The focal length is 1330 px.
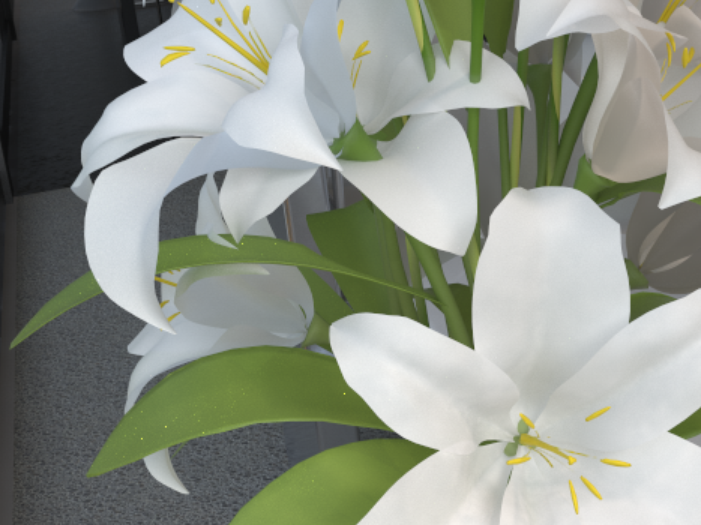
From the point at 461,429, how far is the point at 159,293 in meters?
2.60

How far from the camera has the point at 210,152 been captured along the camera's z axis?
0.53 metres

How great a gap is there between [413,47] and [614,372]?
18 centimetres

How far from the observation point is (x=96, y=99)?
395 centimetres

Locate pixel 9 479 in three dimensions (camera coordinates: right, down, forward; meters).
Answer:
(-0.58, 0.37, 2.40)

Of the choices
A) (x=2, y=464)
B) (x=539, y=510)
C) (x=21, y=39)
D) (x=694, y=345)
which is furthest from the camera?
(x=21, y=39)

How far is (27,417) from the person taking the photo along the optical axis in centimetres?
262

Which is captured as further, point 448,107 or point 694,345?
point 448,107

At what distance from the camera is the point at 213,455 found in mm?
2385

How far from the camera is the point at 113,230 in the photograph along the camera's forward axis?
0.54 meters

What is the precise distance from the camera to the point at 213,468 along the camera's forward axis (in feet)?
7.68

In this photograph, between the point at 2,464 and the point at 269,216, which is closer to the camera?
the point at 269,216

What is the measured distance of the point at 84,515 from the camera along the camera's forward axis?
226 cm

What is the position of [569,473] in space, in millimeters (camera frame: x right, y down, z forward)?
(101, 97, 615)

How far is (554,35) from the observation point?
55 cm

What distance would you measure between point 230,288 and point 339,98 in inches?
6.4

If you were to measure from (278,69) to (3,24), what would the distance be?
3.51 m

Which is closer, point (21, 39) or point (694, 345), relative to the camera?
point (694, 345)

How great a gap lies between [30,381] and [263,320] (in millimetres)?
2138

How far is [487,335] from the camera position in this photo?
0.57 metres

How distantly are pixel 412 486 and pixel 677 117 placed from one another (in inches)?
8.7

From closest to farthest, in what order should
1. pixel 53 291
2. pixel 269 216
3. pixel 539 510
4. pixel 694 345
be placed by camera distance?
1. pixel 694 345
2. pixel 539 510
3. pixel 269 216
4. pixel 53 291

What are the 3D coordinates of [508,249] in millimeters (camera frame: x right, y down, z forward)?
(67, -5, 565)
